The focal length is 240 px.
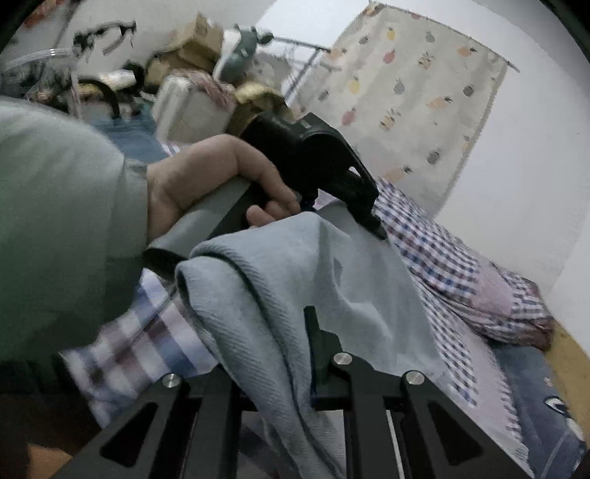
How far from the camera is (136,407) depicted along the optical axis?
4.4cm

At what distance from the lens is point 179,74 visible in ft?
3.41

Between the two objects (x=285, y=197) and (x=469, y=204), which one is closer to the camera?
(x=285, y=197)

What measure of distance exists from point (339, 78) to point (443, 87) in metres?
0.75

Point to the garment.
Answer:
(295,285)

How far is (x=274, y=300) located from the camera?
0.244 ft

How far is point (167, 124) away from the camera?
1.05 m

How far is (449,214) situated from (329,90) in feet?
3.88

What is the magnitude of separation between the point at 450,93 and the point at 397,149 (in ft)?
2.01

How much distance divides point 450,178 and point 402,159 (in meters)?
0.34

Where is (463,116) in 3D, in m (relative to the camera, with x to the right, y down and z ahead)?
(1.099, -0.817, 1.075)

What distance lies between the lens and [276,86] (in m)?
1.53

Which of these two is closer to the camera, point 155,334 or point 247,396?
point 247,396

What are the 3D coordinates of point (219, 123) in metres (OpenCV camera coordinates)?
(-0.445, -0.702, 1.238)

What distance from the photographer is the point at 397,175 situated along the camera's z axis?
4.441 ft

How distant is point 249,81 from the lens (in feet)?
4.54

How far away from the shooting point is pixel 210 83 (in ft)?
3.35

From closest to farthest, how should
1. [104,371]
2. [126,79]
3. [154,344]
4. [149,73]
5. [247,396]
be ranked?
[247,396] < [104,371] < [154,344] < [126,79] < [149,73]
